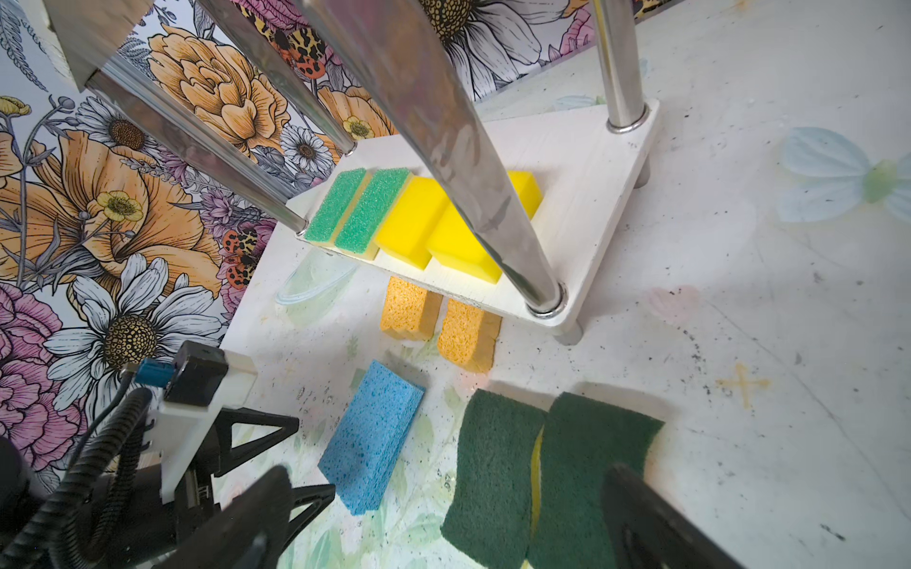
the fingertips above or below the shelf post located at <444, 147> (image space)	below
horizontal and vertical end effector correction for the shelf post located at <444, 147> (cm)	0.1 to the right, 8.2 up
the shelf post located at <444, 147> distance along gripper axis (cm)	7.6
